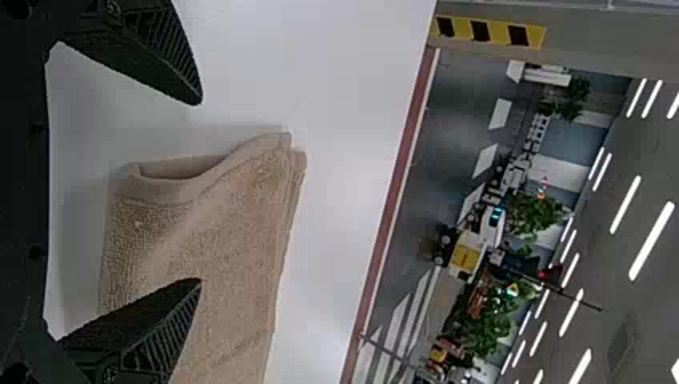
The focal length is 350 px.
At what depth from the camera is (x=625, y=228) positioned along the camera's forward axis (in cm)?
636.6

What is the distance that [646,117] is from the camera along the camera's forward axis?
7925mm

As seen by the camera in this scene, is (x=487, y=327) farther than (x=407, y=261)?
Yes

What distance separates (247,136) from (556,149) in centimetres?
1505.1

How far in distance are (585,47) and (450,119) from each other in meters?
2.37

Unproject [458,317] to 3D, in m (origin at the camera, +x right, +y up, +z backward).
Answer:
(3.613, -3.863, -10.485)

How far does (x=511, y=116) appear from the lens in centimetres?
793.4

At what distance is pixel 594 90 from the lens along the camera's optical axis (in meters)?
11.75

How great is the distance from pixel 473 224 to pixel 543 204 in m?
2.70

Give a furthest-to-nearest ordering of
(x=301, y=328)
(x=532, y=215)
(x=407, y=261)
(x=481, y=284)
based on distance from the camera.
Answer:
(x=481, y=284) → (x=532, y=215) → (x=407, y=261) → (x=301, y=328)

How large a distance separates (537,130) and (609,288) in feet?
27.65

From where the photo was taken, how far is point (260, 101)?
0.26m

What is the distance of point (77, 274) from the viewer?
0.674ft

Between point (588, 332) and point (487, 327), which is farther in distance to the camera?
point (487, 327)

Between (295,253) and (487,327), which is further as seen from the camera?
(487,327)

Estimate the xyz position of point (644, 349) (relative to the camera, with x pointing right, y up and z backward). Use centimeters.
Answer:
(356.6, -186.4, -402.6)

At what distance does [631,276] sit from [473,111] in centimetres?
352.4

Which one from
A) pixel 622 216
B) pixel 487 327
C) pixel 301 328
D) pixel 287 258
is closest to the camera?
pixel 287 258

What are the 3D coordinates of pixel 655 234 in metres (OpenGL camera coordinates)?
(4.451, -0.619, -4.838)

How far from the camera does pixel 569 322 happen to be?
7.52m

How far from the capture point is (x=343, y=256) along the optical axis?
488 mm

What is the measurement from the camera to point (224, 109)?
241mm

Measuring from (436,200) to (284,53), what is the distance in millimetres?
4616
